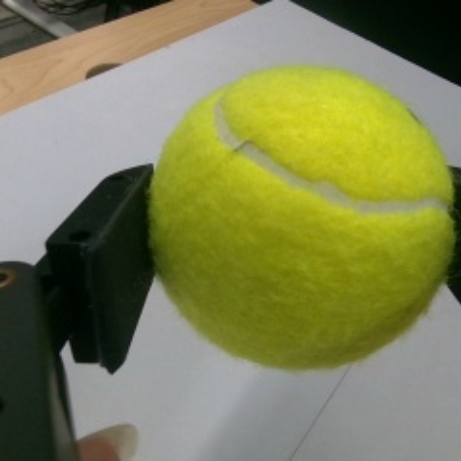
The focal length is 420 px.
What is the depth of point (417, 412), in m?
0.217
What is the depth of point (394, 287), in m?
0.079
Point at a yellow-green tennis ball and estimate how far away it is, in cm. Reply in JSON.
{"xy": [300, 187], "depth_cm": 7.5}
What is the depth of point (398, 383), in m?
0.226
